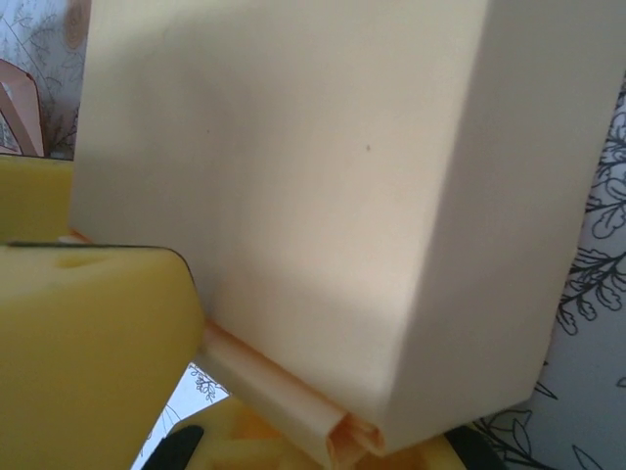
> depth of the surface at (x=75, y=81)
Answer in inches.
Its depth is about 8.2 in.
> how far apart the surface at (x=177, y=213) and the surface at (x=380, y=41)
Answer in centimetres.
Roughly 4.7 cm.
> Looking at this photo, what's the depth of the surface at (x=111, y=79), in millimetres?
91 mm.
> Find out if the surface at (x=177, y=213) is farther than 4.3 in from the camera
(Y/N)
N
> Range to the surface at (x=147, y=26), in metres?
Around 0.081 m.
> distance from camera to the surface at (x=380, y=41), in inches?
1.7 in, roughly.
